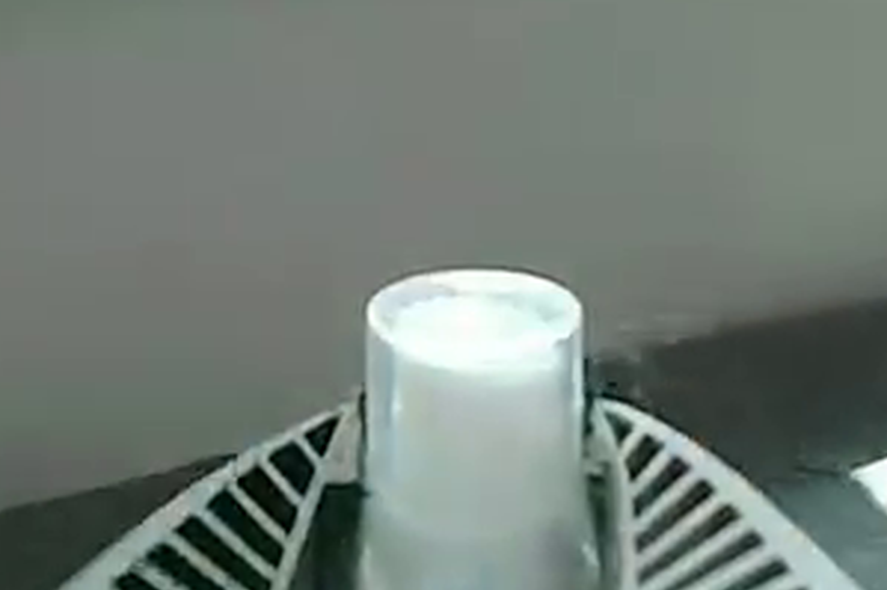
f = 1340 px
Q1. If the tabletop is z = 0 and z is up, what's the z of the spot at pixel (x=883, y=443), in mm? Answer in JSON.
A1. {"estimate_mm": 0}

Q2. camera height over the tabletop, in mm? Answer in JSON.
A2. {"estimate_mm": 365}

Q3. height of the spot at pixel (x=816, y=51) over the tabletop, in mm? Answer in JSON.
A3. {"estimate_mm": 152}

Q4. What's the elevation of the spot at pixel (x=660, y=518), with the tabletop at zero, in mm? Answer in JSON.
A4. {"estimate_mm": 289}

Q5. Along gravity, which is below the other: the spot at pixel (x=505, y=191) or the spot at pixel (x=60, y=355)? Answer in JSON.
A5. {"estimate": "spot at pixel (x=60, y=355)"}

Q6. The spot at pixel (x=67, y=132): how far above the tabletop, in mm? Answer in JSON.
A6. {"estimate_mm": 158}

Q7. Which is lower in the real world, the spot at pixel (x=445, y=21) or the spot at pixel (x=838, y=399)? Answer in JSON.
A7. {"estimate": "spot at pixel (x=838, y=399)"}

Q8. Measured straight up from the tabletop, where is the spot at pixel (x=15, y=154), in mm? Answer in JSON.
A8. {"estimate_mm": 152}

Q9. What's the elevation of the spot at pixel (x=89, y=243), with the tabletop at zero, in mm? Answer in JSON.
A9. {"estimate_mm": 113}

